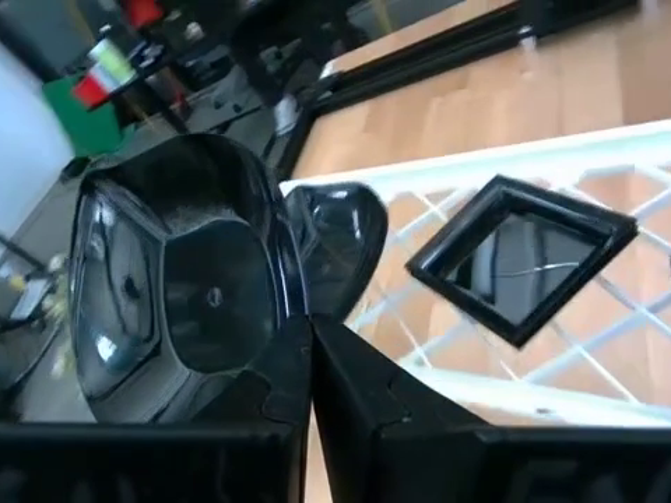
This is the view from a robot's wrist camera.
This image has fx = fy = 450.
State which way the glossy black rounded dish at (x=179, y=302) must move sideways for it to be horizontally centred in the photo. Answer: right
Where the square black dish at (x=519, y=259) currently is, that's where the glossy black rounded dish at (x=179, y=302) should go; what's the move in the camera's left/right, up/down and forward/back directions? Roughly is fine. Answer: right 5 in, up 1 in, forward 2 in
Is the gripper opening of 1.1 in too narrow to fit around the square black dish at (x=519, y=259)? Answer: yep
